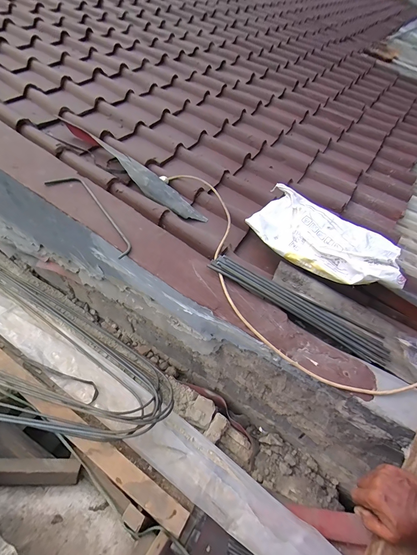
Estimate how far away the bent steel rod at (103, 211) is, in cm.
78.9
